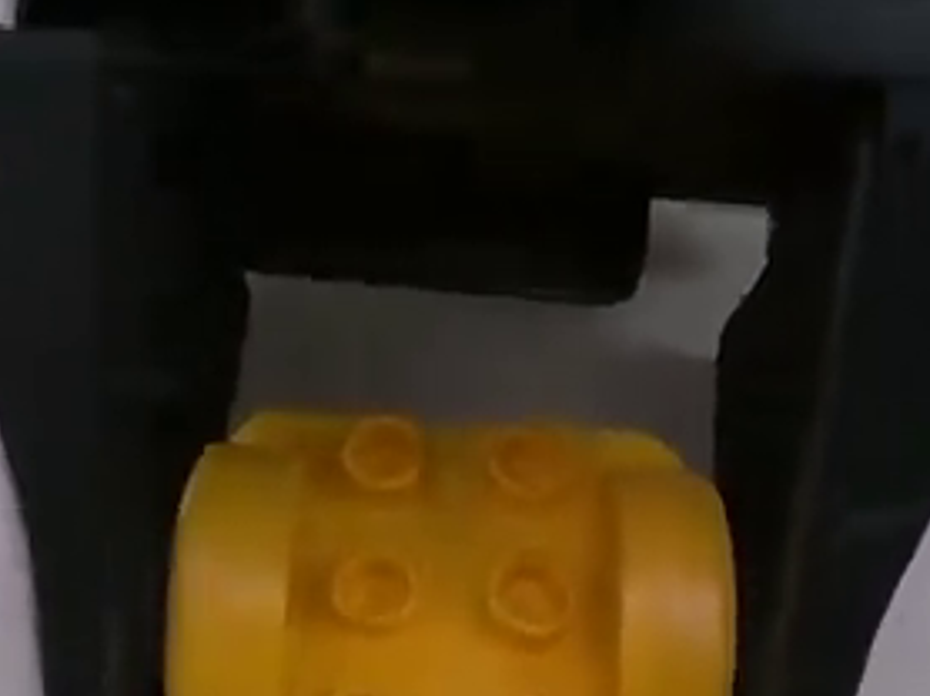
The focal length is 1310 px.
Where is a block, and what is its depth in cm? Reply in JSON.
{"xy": [386, 573], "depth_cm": 13.8}
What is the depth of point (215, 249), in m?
0.144
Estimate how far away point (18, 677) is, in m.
0.153
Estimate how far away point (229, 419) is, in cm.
17.3
